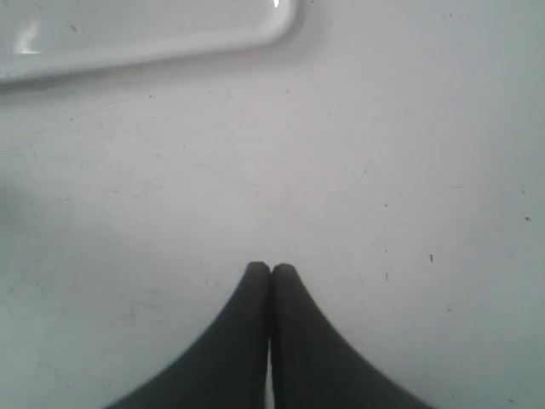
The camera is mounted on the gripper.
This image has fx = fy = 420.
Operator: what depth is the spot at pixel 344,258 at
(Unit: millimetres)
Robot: approx. 293 mm
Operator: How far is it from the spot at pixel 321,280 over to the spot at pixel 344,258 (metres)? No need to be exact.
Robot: approx. 0.02 m
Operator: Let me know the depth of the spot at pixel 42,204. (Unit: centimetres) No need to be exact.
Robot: approx. 28 cm
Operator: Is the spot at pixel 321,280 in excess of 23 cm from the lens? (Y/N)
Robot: Y
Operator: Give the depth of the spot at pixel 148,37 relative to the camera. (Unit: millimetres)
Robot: approx. 297 mm
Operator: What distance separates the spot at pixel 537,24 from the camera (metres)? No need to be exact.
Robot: approx. 0.32 m
